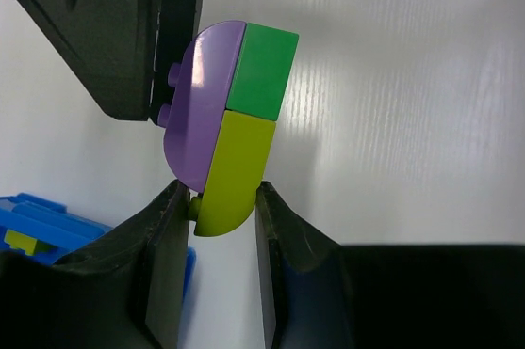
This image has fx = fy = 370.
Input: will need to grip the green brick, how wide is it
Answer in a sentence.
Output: A gripper closing on the green brick needs an opening of about 0.018 m.
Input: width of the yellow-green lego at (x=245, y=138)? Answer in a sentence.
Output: The real-world width of the yellow-green lego at (x=245, y=138) is close to 0.018 m.
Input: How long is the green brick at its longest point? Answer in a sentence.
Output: End to end, the green brick spans about 0.031 m.
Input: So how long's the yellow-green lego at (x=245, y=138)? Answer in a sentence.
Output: Measured end to end, the yellow-green lego at (x=245, y=138) is approximately 0.045 m.
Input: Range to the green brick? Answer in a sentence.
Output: Looking through the camera, the green brick is about 0.128 m away.
